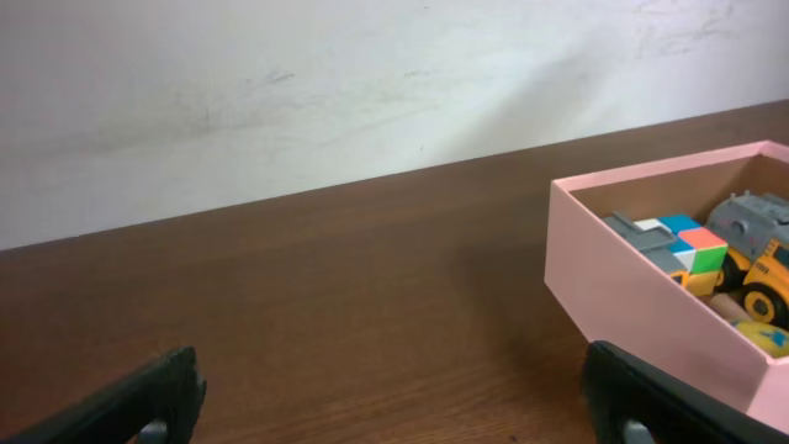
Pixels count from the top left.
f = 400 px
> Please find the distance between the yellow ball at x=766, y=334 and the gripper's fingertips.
9.9in
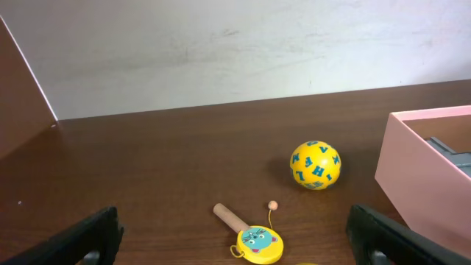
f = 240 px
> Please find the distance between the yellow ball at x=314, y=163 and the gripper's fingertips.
9.5in
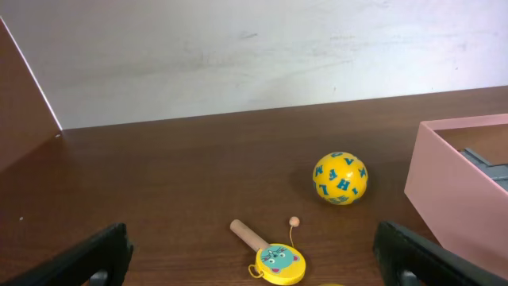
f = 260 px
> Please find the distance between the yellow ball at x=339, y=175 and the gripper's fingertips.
9.5in
